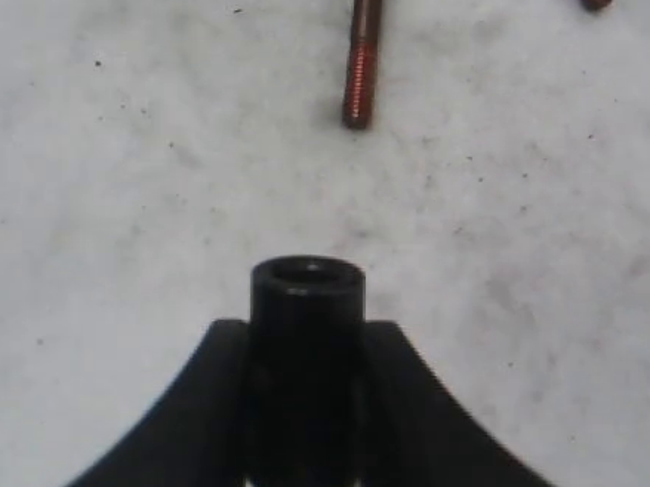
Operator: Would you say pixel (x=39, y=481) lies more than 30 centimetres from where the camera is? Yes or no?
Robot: no
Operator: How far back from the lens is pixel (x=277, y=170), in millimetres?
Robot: Around 234 millimetres.
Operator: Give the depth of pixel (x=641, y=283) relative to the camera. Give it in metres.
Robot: The camera is 0.24 metres from pixel (x=641, y=283).
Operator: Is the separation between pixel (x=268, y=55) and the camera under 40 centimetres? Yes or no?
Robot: yes
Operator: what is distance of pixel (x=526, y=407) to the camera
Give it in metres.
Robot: I'd estimate 0.23 metres.
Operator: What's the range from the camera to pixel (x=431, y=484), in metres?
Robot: I'd say 0.08 metres.
